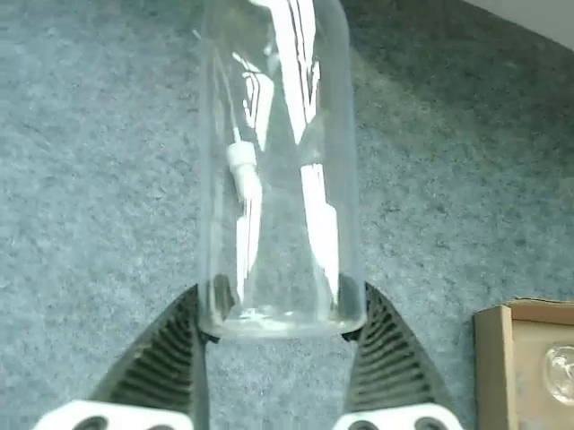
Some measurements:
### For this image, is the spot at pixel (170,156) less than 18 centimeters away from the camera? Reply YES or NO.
NO

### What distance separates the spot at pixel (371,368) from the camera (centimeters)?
6.9 centimeters

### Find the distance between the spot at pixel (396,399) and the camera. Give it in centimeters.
6.2 centimeters

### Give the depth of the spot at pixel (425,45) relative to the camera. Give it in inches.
13.3 inches

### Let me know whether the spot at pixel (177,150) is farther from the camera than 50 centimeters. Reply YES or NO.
NO

